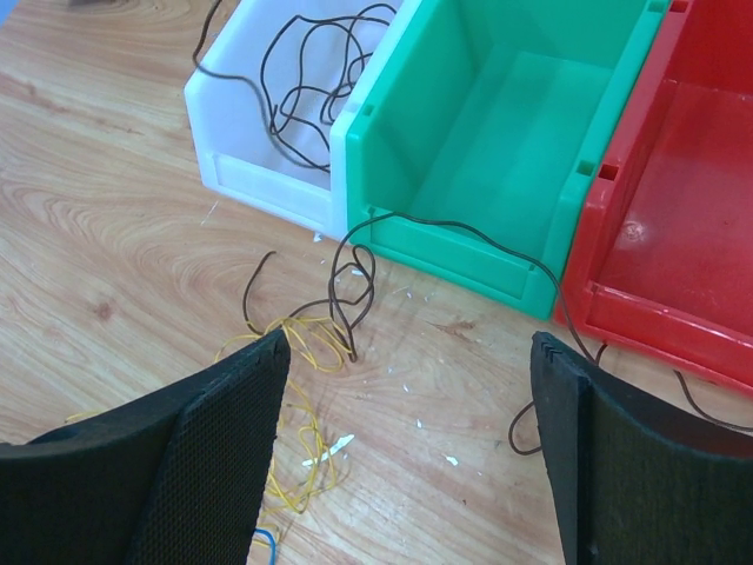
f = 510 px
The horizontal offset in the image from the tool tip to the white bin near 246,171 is 108mm to the left.
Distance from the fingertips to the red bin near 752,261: 202mm.
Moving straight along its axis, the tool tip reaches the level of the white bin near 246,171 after 170mm.
